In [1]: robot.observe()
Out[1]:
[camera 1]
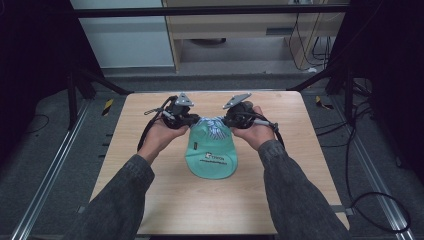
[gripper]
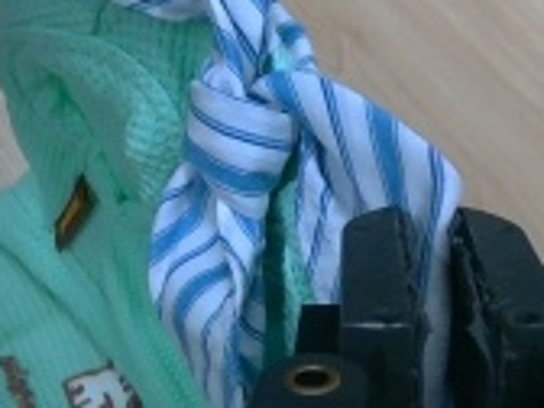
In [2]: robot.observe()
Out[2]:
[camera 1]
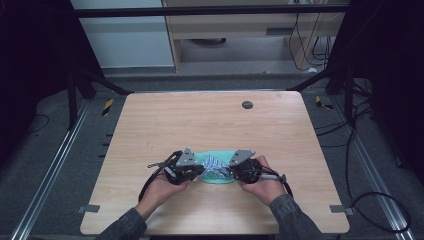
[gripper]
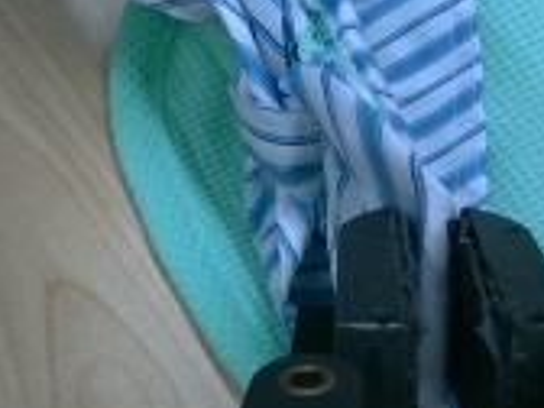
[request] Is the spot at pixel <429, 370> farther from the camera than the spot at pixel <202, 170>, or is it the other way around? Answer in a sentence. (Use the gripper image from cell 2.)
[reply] Comparing the spot at pixel <429, 370> with the spot at pixel <202, 170>, the object at greater depth is the spot at pixel <202, 170>.
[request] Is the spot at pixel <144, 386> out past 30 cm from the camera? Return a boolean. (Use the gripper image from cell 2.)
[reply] false
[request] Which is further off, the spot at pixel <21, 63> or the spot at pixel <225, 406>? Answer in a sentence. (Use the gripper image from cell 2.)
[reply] Given the spot at pixel <21, 63> and the spot at pixel <225, 406>, the farther one from the lens is the spot at pixel <21, 63>.
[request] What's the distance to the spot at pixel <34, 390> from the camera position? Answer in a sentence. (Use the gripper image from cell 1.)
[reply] The spot at pixel <34, 390> is at a depth of 23.3 cm.
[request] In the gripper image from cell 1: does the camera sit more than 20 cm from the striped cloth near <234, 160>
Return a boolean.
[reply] false
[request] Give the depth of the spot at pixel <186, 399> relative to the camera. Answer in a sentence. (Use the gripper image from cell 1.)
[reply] Along the camera's viewing axis, the spot at pixel <186, 399> is 21.9 cm out.
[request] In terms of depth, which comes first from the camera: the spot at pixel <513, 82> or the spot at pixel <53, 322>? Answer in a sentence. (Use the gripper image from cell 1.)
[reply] The spot at pixel <513, 82> and the spot at pixel <53, 322> differ in depth, and the closer of them is the spot at pixel <53, 322>.
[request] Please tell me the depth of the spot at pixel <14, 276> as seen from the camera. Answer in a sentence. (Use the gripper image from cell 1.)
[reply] Seen from the camera, the spot at pixel <14, 276> lies at a depth of 25.4 cm.
